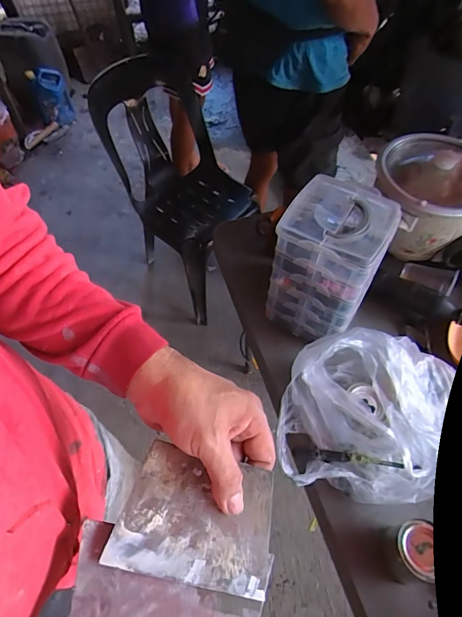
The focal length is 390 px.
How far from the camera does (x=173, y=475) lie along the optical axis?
1.013 feet

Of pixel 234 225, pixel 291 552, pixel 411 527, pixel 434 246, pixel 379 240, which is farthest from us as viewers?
pixel 291 552

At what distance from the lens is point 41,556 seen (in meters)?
0.28

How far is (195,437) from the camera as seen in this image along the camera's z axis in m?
0.29

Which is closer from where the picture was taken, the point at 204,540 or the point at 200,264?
the point at 204,540

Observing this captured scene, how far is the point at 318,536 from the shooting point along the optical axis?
44.03 inches

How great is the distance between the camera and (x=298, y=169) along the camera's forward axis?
1238 mm

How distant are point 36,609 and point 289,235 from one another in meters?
0.49

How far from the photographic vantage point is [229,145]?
2197 mm

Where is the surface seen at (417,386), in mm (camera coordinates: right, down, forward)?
(248, 103, 523)

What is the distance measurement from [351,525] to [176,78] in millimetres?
1484

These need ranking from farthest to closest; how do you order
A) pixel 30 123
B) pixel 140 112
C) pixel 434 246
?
1. pixel 30 123
2. pixel 140 112
3. pixel 434 246

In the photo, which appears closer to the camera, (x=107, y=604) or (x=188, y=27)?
(x=107, y=604)

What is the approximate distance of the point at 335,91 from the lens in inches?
38.83

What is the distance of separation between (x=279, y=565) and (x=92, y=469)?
35.12 inches

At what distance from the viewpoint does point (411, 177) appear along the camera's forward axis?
797mm

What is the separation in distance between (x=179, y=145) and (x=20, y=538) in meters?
1.62

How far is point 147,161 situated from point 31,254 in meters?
1.17

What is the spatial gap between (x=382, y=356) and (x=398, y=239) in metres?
0.37

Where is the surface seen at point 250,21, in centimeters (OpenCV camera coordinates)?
(4.6, -69.0, 94.7)

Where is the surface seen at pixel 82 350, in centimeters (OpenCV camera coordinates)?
(-11.7, 3.3, 30.9)

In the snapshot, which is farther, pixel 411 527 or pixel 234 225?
pixel 234 225

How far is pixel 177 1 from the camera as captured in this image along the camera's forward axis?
47.04 inches
